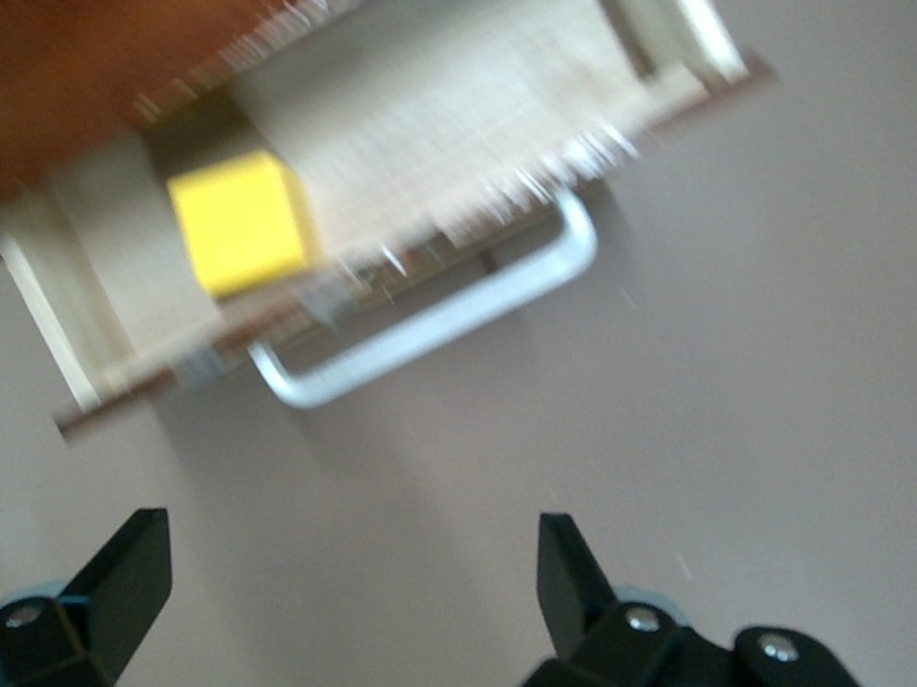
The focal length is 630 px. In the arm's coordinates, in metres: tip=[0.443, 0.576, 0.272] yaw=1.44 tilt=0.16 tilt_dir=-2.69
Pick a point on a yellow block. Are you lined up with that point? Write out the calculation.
Yellow block: pixel (241, 208)
Going straight down, the gripper lands at: (417, 390)
Gap right in the picture ≈ -0.069 m
Gap up in the picture ≈ 0.103 m
Picture right, in the arm's axes = (cos(yaw), sin(yaw)) = (cos(1.44), sin(1.44)) = (0.130, 0.991)
Picture up, in the arm's axes = (-sin(yaw), cos(yaw)) = (-0.991, 0.130)
Move = gap right * picture right + gap up * picture up = -0.069 * (0.130, 0.991) + 0.103 * (-0.991, 0.130) = (-0.111, -0.055) m
Goal = tip + move = (0.443, 0.576) + (-0.111, -0.055) = (0.332, 0.521) m
Distance to move = sqrt((-0.111)^2 + (-0.055)^2) = 0.124 m
Lined up (within 0.02 m)? 0.124 >= 0.02, so no
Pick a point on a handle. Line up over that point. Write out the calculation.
Handle: pixel (500, 293)
Going straight down, the gripper lands at: (417, 390)
Gap right in the picture ≈ 0.046 m
Gap up in the picture ≈ 0.065 m
Picture right, in the arm's axes = (cos(yaw), sin(yaw)) = (cos(1.44), sin(1.44)) = (0.130, 0.991)
Picture up, in the arm's axes = (-sin(yaw), cos(yaw)) = (-0.991, 0.130)
Move = gap right * picture right + gap up * picture up = 0.046 * (0.130, 0.991) + 0.065 * (-0.991, 0.130) = (-0.058, 0.054) m
Goal = tip + move = (0.443, 0.576) + (-0.058, 0.054) = (0.385, 0.630) m
Distance to move = sqrt((-0.058)^2 + 0.054^2) = 0.079 m
Lined up before the move (within 0.02 m)? 0.079 >= 0.02, so no
